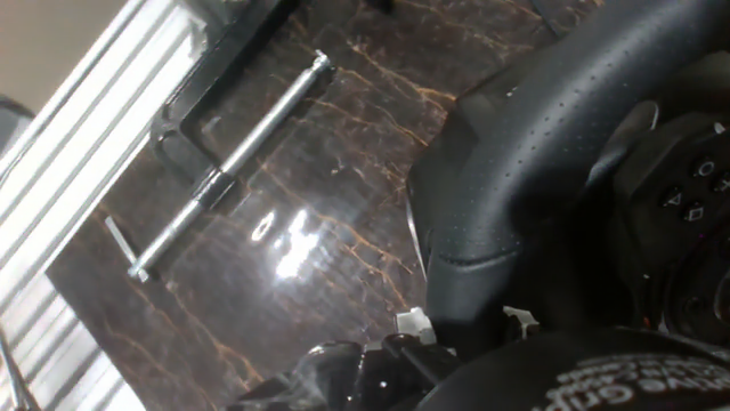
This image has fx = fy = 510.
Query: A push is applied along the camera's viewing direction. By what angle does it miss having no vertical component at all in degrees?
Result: 65
